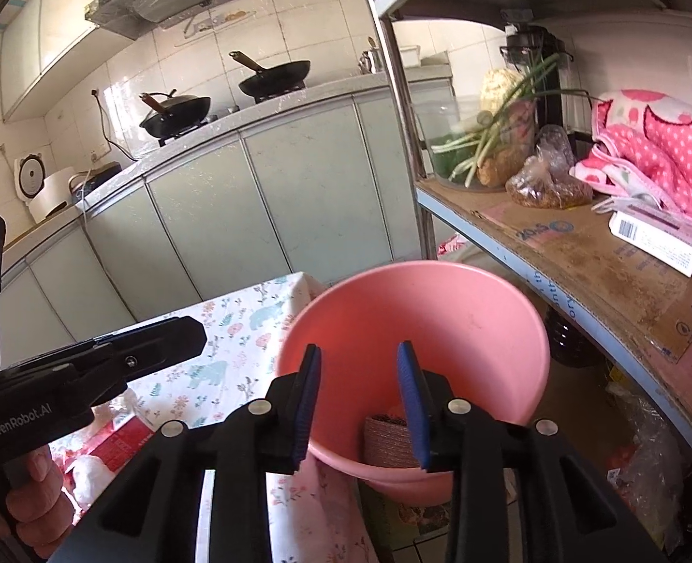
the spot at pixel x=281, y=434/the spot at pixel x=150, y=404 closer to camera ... the spot at pixel x=281, y=434
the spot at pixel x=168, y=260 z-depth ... 1027 millimeters
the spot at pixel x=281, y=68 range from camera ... 914 millimeters
